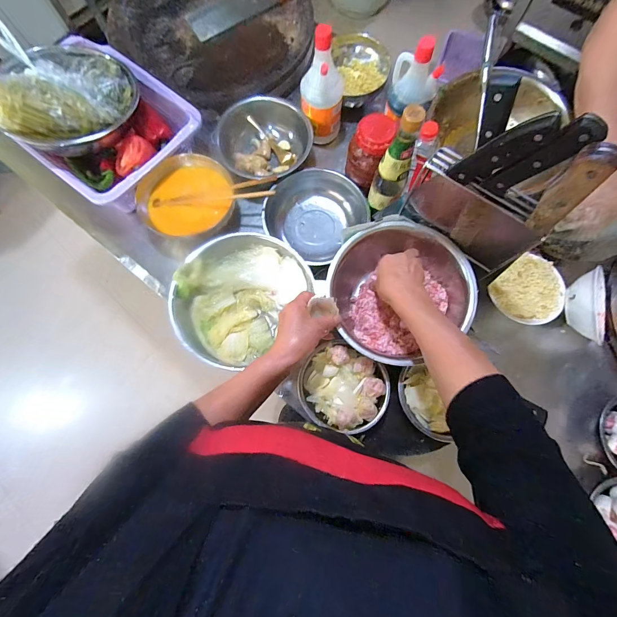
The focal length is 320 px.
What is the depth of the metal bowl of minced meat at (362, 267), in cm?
54.7
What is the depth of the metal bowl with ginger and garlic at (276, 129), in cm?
69.2
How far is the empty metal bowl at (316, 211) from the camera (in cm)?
67.6
